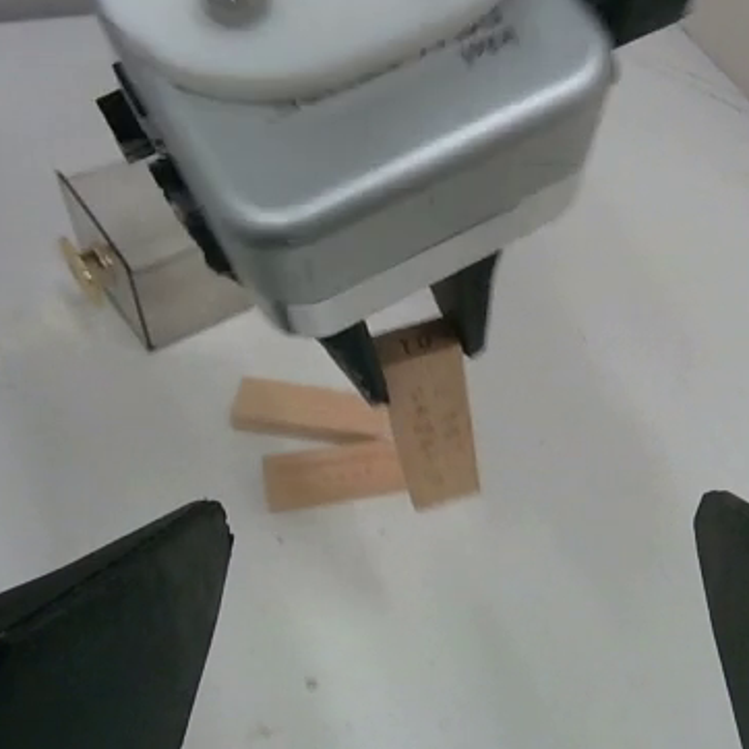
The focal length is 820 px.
Prompt: Hey, is the block at pixel [267, 404] within 6 inches of your fingertips right now? (Y/N)
Response: N.

